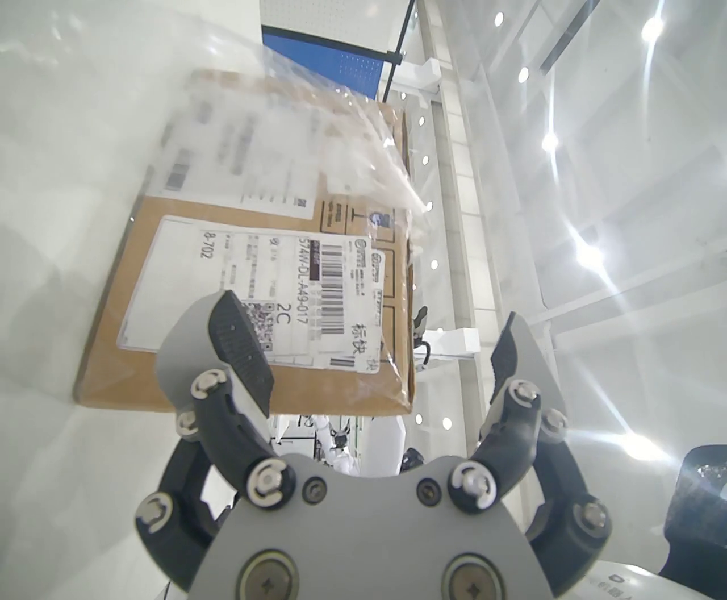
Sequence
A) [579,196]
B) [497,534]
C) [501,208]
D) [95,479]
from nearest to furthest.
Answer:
1. [497,534]
2. [95,479]
3. [579,196]
4. [501,208]

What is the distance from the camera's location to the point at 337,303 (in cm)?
16.0

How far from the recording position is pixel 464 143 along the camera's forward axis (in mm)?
6892

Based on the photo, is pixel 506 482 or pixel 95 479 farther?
pixel 95 479

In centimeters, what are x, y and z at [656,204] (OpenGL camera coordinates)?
(429.3, 143.8, -373.7)

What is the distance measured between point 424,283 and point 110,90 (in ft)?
24.467

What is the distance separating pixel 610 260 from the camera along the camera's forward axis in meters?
4.300

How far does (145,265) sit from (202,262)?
29 mm

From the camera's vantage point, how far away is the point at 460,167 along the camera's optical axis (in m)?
6.685

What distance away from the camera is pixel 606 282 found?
14.281ft

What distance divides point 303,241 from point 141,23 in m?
0.145

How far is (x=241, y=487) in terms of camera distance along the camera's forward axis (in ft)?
0.201

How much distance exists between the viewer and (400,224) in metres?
0.183

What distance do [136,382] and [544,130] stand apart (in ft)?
23.255

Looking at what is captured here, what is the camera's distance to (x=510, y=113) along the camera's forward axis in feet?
19.347

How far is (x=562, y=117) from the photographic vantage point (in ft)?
15.971

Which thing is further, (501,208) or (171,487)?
(501,208)

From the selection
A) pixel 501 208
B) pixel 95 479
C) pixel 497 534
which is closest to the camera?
pixel 497 534

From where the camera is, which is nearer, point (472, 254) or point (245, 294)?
point (245, 294)

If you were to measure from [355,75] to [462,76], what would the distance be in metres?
7.202

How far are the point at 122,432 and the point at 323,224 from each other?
0.176 meters

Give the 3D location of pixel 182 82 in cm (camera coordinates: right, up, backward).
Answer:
(-13.2, 15.2, -17.7)

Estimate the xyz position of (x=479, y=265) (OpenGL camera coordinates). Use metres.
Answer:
(2.484, 0.808, -6.224)
